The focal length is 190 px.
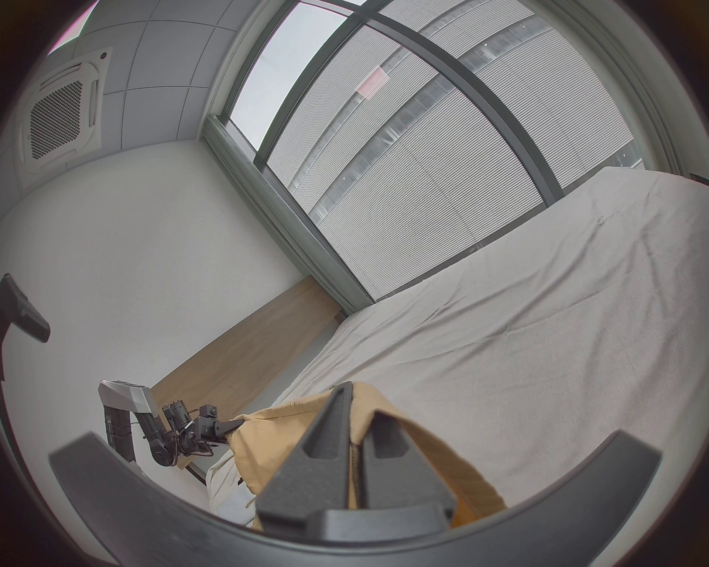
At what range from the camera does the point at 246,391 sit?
879 mm

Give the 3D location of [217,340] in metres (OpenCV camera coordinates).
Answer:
(-0.776, 0.316, 0.921)

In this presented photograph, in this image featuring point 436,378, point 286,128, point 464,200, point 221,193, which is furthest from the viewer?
point 221,193

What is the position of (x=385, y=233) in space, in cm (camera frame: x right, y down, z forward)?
(21.4, -35.1, 127.5)

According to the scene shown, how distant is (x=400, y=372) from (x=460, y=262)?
685 millimetres

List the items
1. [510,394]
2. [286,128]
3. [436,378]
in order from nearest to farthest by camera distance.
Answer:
[510,394] → [436,378] → [286,128]

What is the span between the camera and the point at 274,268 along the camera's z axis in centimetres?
146.9

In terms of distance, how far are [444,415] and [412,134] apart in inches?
50.79

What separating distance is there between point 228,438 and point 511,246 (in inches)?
41.80

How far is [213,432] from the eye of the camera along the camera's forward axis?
0.265 m

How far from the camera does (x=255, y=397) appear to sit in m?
0.892

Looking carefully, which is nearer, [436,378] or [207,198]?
[436,378]

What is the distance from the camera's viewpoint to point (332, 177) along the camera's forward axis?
127.3 centimetres

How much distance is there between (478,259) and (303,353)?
1189mm

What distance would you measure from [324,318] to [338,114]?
1.472 m

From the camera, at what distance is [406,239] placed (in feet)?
4.002

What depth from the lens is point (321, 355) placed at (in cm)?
114.5

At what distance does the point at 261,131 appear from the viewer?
137.1 centimetres

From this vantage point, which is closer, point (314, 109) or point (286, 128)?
point (314, 109)

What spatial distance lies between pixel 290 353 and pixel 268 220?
1074 mm

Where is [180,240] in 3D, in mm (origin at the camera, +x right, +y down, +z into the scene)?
(-1206, -304, 1029)

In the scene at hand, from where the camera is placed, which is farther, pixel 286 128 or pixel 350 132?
pixel 286 128

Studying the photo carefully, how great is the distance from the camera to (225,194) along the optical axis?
143.4 centimetres
